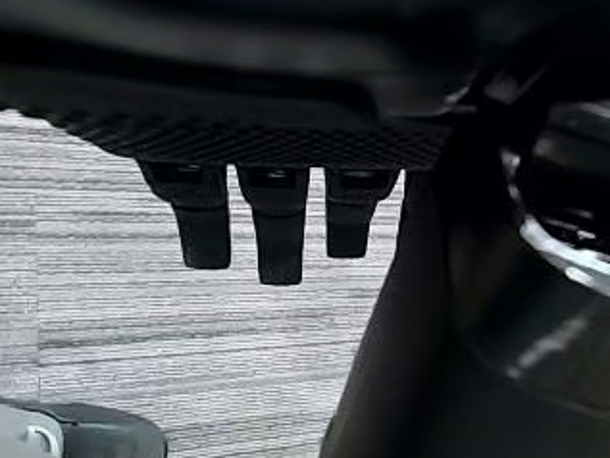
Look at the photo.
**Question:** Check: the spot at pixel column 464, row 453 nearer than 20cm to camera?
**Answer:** Yes.

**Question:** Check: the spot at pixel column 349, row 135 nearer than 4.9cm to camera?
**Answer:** No.

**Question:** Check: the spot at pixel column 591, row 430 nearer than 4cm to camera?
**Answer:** No.

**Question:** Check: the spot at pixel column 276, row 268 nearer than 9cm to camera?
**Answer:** No.

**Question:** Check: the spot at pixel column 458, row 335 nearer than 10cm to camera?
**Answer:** Yes.

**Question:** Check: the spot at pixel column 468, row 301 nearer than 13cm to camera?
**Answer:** Yes.

